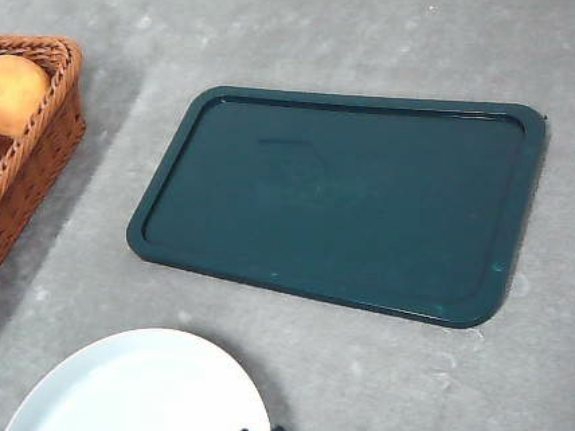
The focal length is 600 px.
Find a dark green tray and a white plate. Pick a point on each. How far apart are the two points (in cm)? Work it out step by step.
Dark green tray: pixel (378, 204), depth ≈ 39.8 cm
White plate: pixel (121, 426), depth ≈ 38.0 cm
Gap in the image plane ≈ 21.7 cm
Depth gap = 39.8 − 38.0 = 1.8 cm
Distance = √(gap in the image plane² + depth gap²) = √(21.7² + 1.8²) = 21.8 cm
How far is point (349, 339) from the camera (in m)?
0.366
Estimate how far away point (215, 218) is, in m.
0.434
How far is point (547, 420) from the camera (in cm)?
31.4
